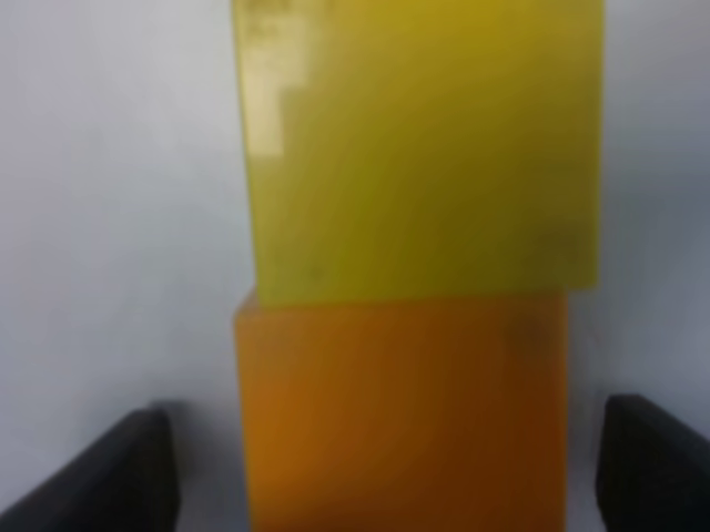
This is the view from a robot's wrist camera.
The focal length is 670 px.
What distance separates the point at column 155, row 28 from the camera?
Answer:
I'd say 0.111 m.
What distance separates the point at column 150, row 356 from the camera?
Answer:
I'd say 0.123 m.
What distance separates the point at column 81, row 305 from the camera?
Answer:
I'd say 0.120 m.
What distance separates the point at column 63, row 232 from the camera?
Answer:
I'd say 0.118 m.
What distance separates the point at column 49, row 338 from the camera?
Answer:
I'd say 0.122 m.
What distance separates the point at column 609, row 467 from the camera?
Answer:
I'd say 0.115 m.
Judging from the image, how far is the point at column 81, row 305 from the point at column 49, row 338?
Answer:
Approximately 0.009 m.
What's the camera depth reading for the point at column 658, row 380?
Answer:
About 0.126 m from the camera.
